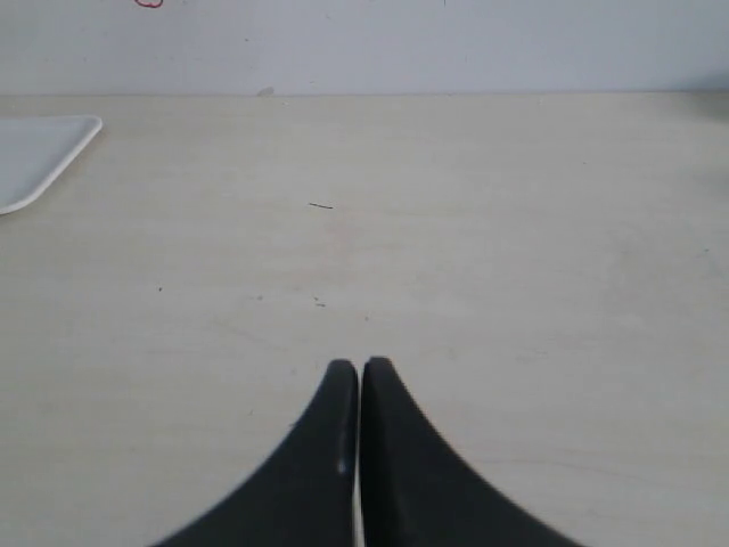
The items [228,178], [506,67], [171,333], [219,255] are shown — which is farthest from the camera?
[506,67]

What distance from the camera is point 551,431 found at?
28.4 cm

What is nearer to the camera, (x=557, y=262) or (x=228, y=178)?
(x=557, y=262)

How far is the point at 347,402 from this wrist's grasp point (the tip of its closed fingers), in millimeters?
25

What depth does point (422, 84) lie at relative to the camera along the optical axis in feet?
2.120

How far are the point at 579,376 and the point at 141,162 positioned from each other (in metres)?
0.438

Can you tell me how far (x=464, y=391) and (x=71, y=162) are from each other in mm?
447

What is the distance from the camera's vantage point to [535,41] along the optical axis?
0.606 meters

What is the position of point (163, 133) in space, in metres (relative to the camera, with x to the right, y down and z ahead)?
(-0.212, -0.124, 0.599)

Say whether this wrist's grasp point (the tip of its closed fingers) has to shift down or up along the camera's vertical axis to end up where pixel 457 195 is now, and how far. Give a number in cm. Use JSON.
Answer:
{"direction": "up", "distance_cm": 7.8}

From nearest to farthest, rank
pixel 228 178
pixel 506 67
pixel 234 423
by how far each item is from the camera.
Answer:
1. pixel 234 423
2. pixel 228 178
3. pixel 506 67

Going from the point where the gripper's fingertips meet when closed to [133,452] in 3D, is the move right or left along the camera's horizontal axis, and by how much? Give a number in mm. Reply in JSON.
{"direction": "left", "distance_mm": 117}

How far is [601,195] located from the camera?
1.492ft

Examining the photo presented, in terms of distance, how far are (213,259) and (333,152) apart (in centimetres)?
18.5

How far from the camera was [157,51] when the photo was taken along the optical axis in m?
0.658

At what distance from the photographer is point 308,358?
332 mm

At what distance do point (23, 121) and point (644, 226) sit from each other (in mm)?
638

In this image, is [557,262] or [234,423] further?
[557,262]

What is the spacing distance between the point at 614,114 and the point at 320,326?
40.8 centimetres

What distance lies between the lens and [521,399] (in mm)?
301

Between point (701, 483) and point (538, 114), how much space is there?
16.47 inches

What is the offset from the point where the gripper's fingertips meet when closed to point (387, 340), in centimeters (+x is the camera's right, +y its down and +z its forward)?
(1.6, 2.2, 22.1)

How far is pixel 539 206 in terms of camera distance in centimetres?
44.9

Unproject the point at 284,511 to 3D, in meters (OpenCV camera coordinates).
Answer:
(-0.009, 0.030, 0.065)

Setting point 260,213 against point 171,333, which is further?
point 260,213

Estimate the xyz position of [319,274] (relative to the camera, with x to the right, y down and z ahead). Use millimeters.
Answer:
(-31, 16, 397)

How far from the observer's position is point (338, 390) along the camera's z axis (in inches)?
3.97
